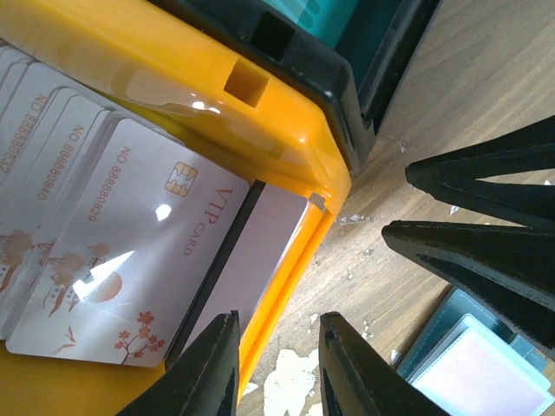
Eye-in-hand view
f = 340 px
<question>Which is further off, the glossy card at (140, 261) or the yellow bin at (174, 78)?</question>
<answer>the glossy card</answer>
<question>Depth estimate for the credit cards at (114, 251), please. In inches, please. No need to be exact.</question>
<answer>roughly 5in</answer>
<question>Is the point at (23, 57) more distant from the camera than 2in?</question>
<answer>yes</answer>
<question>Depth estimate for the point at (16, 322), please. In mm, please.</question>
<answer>roughly 110mm</answer>
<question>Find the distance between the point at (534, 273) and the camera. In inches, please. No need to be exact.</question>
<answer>roughly 3in</answer>
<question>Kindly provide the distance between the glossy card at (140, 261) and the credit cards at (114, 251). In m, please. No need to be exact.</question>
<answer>roughly 0.01m</answer>
